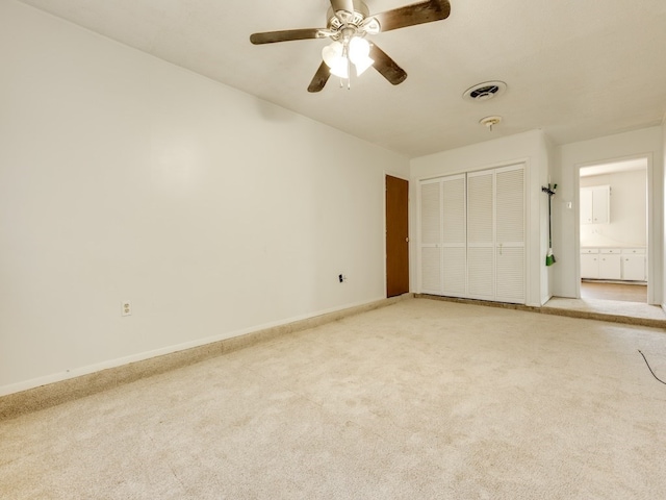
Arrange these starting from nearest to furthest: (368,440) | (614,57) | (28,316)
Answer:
(368,440), (28,316), (614,57)

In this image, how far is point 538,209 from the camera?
3988 mm

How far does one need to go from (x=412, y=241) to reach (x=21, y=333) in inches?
186

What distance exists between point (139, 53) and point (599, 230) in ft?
29.5

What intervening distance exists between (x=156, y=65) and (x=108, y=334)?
2.05 metres

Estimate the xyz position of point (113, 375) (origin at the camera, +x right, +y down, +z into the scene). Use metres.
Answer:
(-1.50, 0.86, 2.07)

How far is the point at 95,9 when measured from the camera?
6.18ft

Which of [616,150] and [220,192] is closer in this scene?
[220,192]

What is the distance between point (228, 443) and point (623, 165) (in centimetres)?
821

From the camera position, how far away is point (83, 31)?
203 cm

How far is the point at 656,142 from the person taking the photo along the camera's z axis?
12.7 feet

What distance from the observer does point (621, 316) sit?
3416 millimetres

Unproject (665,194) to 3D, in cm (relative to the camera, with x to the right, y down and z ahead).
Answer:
(395, -66, 359)

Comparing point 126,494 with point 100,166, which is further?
point 100,166

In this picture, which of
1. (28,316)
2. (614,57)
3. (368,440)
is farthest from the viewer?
(614,57)

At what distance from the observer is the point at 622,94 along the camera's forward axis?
298cm

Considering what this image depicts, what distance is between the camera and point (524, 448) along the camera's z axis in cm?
137

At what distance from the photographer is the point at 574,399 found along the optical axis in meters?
1.78

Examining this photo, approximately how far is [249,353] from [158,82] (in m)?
2.31

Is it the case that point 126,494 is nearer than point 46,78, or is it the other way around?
point 126,494

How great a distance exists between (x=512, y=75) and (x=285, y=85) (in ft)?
6.65

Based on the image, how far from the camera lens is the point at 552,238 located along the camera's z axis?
461cm

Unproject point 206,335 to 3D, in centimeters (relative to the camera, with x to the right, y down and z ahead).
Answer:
(-109, 74, 260)
